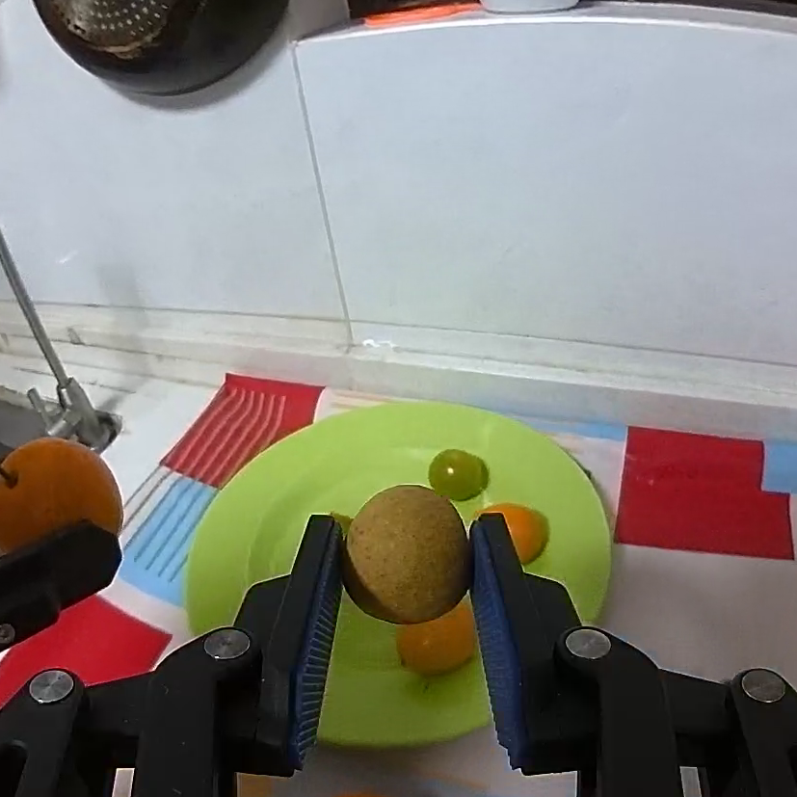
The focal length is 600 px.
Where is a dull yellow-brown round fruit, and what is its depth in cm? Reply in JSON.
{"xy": [409, 550], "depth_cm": 11.1}
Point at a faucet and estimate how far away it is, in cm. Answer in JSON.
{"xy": [77, 420], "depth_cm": 43.3}
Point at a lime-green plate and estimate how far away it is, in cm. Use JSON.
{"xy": [329, 467], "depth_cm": 35.7}
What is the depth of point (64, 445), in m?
0.14
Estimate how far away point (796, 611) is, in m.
0.23
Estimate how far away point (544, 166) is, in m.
0.29
